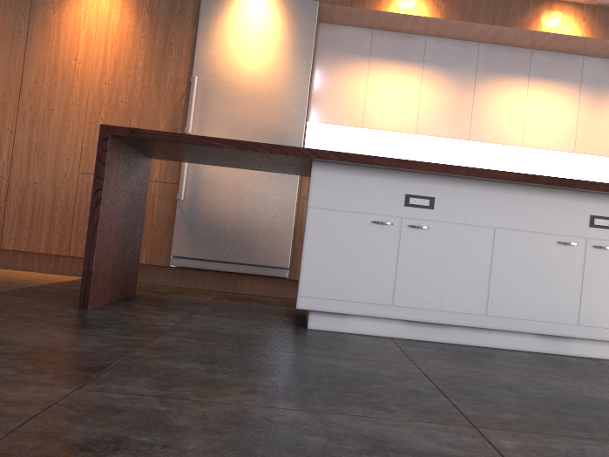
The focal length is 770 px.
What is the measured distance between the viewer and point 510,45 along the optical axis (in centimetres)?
685

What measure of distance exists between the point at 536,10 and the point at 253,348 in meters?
4.42

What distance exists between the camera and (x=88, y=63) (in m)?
6.30

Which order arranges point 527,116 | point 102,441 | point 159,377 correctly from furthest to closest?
point 527,116 → point 159,377 → point 102,441

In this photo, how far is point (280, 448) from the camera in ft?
5.67

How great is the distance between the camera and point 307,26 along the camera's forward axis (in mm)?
6272

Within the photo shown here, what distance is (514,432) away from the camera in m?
2.13

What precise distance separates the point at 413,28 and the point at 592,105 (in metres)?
1.79

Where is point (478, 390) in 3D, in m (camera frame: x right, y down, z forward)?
(0.63, 0.58, 2.77)

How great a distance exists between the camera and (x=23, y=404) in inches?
75.3

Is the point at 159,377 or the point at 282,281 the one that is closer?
the point at 159,377

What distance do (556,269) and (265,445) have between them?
2855 millimetres

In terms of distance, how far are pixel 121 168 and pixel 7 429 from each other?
9.36ft

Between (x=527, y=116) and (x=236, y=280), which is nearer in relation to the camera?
(x=236, y=280)

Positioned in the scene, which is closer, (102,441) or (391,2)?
(102,441)

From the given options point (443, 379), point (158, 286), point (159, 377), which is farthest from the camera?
point (158, 286)

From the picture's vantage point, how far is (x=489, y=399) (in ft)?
8.51

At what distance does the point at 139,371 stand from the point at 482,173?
2290mm

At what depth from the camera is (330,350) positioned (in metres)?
3.44

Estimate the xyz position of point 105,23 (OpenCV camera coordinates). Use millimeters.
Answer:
(-1601, -1656, 6308)

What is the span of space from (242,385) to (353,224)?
189 cm

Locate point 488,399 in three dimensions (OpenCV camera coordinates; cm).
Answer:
(62, 58, 259)

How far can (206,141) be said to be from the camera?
13.3ft
